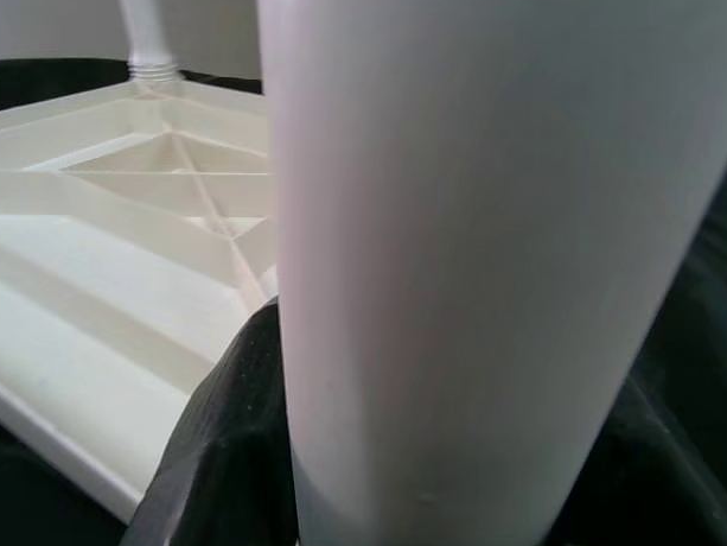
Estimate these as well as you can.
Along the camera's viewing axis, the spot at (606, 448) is 5.8 centimetres out.
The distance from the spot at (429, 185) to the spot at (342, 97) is 1.2 centimetres.
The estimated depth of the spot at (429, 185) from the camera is 4.5 centimetres.
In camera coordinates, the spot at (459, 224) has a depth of 4.6 centimetres.
